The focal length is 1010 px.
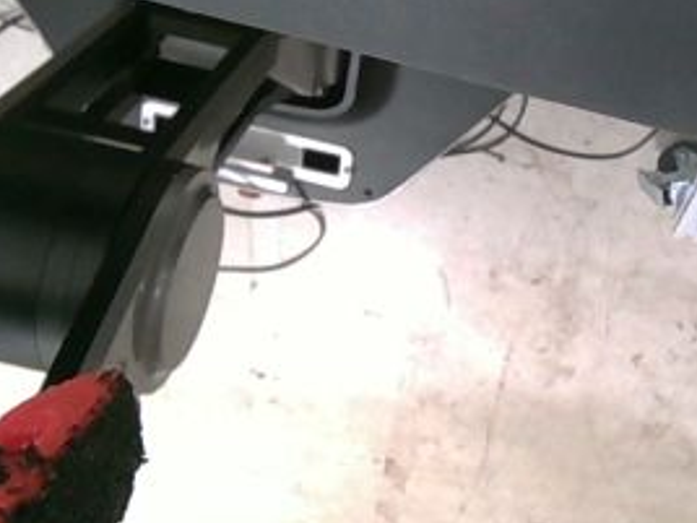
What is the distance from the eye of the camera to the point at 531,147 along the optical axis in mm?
1330

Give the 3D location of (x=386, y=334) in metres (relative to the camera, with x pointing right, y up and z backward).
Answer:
(0.067, -0.119, -1.699)

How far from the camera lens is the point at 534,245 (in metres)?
1.470

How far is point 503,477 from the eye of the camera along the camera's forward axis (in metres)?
1.932

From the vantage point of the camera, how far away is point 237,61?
0.705m

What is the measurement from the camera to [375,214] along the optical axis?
1500 millimetres

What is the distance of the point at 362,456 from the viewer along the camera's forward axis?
1980mm

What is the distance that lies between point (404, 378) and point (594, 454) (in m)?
0.378

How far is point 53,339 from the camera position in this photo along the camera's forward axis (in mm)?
524

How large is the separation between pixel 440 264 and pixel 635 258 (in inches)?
11.73

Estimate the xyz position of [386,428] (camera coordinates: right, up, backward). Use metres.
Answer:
(0.075, -0.303, -1.898)

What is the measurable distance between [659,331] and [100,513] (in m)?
1.533

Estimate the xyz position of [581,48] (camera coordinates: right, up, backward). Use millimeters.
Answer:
(47, 43, -198)

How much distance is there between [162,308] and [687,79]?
386 mm

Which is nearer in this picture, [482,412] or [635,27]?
[635,27]

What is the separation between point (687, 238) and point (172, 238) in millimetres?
912

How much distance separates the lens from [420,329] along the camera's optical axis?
5.473ft

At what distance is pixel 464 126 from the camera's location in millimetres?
964

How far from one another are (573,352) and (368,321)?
340mm
